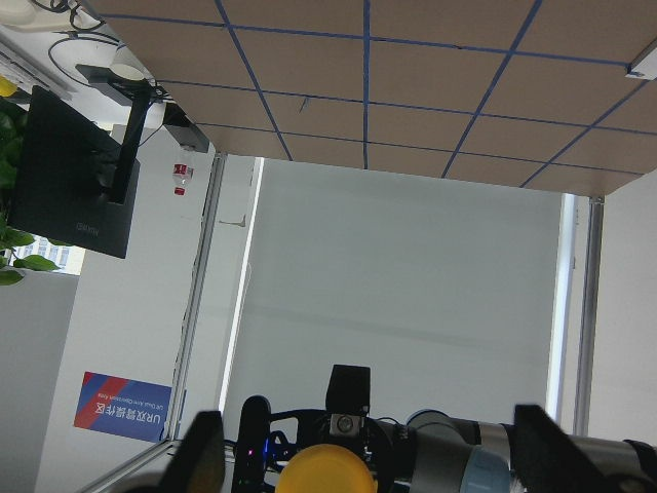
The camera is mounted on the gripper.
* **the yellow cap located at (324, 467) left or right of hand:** left
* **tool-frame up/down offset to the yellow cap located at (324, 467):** down 5 centimeters
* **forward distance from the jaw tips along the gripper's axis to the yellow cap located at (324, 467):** 5 centimeters
